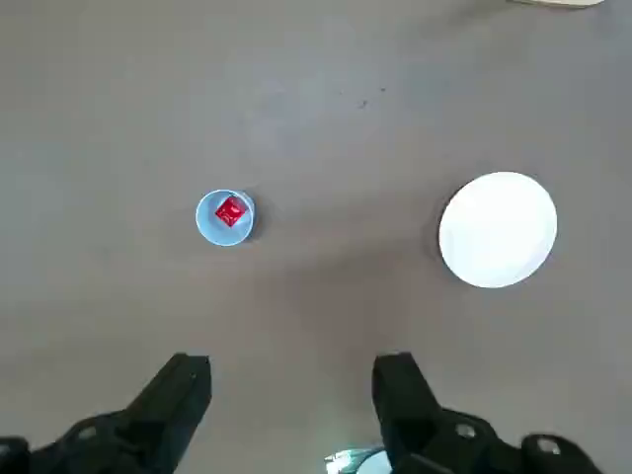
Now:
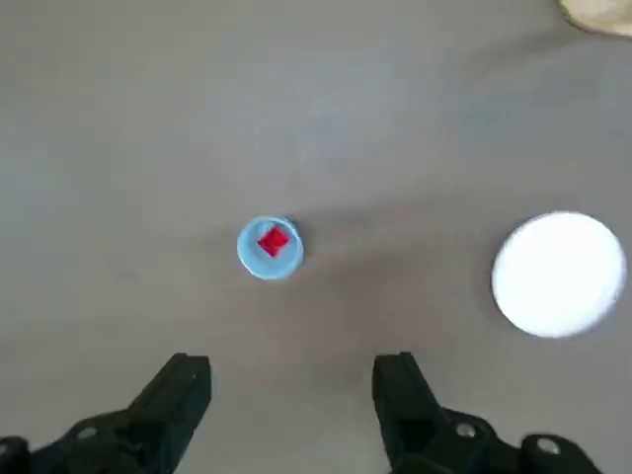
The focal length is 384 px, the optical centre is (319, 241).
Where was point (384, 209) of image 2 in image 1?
[333, 177]
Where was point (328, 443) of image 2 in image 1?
[298, 398]
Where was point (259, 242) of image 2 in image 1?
[215, 212]
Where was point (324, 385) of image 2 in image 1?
[290, 344]
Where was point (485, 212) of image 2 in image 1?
[427, 175]
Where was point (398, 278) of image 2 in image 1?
[351, 241]
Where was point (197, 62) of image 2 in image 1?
[149, 48]
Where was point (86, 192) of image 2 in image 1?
[55, 175]
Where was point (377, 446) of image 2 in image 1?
[344, 398]
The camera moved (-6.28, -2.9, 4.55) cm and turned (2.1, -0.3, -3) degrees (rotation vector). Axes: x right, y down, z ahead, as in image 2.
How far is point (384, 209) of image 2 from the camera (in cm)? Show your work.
Same point in image 1: (333, 177)
Lens distortion: small
With the camera's turn undone = (333, 177) rotated by (-2.1, 0.3, 3) degrees = (338, 192)
Parallax in x = 338 − 384 = -46 px
Pixels from centre = 338 − 319 = 19 px
Depth = (focal length × move right − pixels from centre × move ahead) / parallax = (384 × (-6.28) − 19 × 4.55) / (-46) = (-2411.52 − 86.45) / (-46) = -2497.97 / (-46) = 54.3 cm
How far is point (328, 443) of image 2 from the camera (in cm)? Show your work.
Same point in image 1: (298, 398)
Lens distortion: small
With the camera's turn undone = (298, 398) rotated by (-2.1, 0.3, 3) degrees = (291, 413)
Parallax in x = 291 − 328 = -37 px
Pixels from centre = 291 − 319 = -28 px
Depth = (focal length × move right − pixels from centre × move ahead) / parallax = (384 × (-6.28) − (-28) × 4.55) / (-37) = (-2411.52 − (-127.4)) / (-37) = -2284.12 / (-37) = 61.7 cm
